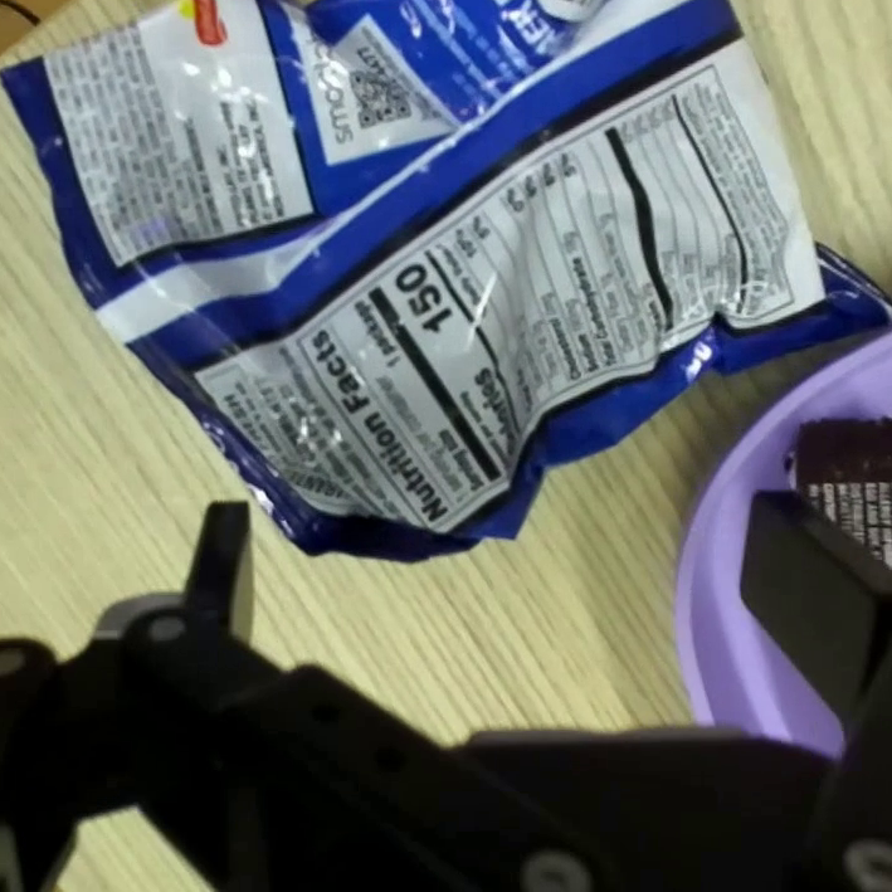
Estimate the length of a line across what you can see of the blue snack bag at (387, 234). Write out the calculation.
Physical size ≈ 12.3 cm
Edges: (145, 363), (746, 44)
Size in pixels = √((746 − 145)² + (363 − 44)²) = 680 px
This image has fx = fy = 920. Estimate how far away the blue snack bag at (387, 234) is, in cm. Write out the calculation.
Distance = focal length × physical size ÷ size in pixels = 920 × 12.3 ÷ 680 = 16.6 cm
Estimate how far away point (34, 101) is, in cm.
16.0
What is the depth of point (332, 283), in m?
0.158
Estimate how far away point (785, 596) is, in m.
0.143
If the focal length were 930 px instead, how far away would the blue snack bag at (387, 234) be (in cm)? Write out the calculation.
Distance = focal length × physical size ÷ size in pixels = 930 × 12.3 ÷ 680 = 16.8 cm
